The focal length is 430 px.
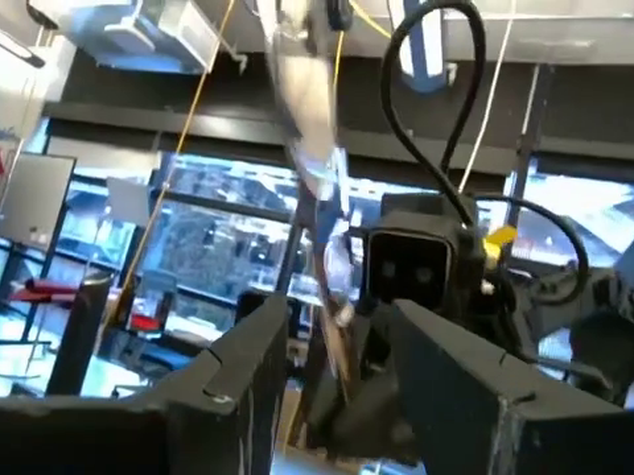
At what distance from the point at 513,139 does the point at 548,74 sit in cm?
54.2

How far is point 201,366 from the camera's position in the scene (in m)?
0.067

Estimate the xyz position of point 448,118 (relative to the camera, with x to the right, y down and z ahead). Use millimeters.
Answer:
(936, -858, 3140)

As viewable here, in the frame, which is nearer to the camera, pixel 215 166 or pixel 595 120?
pixel 595 120

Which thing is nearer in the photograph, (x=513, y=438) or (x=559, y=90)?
(x=513, y=438)

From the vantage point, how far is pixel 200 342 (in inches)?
77.91

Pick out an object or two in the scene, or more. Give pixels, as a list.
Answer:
- utensil [305, 119]

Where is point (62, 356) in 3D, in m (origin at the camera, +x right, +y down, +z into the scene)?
(-1.126, 0.529, 1.806)

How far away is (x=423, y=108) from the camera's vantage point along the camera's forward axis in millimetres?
3190

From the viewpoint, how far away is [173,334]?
2011 mm

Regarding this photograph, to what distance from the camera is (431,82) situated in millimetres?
2321

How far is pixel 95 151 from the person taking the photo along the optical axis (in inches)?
160.15

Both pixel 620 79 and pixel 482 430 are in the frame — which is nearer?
pixel 482 430

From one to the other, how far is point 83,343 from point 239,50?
3.008 m

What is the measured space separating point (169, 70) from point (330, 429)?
13.331 ft

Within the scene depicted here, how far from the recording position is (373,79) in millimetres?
3438

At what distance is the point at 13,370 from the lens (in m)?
2.853

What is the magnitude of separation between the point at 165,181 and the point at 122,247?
70.8 cm
